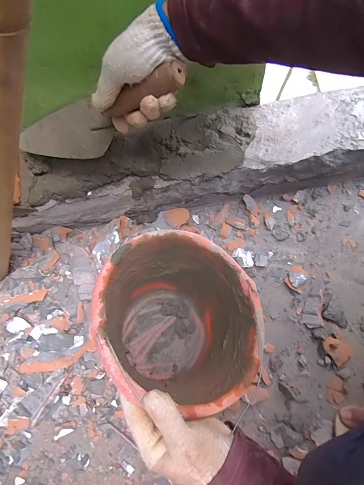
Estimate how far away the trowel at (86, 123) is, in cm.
40.4
